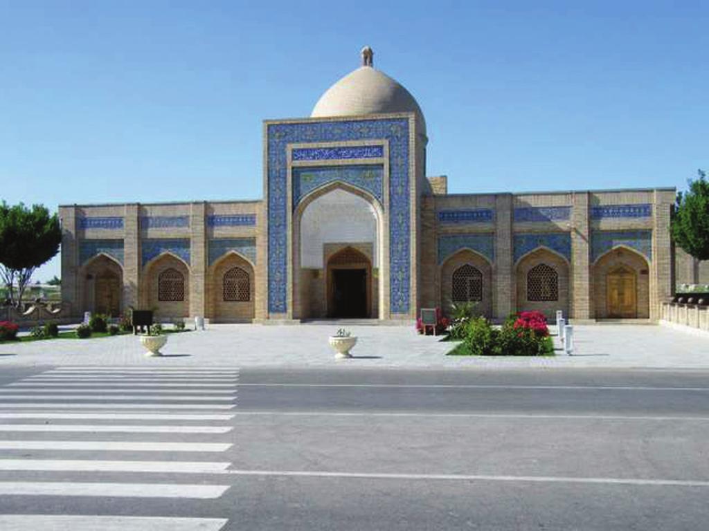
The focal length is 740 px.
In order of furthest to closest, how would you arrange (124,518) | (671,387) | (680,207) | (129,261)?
(129,261)
(680,207)
(671,387)
(124,518)

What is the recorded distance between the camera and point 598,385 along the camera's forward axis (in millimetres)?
12422

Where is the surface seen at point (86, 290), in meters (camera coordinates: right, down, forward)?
(-12.60, 1.19, 34.84)

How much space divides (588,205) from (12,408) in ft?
81.5

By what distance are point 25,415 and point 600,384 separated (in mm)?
8917

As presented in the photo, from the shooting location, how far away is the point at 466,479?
648cm

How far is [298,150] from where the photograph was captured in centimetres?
3142

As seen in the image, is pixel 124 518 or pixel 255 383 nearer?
pixel 124 518

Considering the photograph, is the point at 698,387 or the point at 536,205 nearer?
the point at 698,387

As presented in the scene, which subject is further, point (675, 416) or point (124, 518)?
point (675, 416)

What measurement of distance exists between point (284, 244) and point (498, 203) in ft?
29.8

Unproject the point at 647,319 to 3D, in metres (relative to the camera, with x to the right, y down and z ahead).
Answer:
(11.93, 2.19, 30.27)

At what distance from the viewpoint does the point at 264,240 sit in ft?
104

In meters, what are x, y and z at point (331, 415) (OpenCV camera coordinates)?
(-0.29, 1.95, 9.67)

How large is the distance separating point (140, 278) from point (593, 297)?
1987 centimetres

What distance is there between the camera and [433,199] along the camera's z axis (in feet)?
103

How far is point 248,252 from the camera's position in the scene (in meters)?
32.8

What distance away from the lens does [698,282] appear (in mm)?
32469

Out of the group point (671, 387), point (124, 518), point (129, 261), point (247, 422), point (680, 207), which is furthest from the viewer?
point (129, 261)

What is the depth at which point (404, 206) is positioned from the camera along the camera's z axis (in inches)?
1198

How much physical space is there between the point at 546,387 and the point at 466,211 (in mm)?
19734

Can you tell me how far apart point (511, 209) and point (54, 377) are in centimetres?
2118

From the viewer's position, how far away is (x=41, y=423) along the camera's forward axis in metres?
9.23
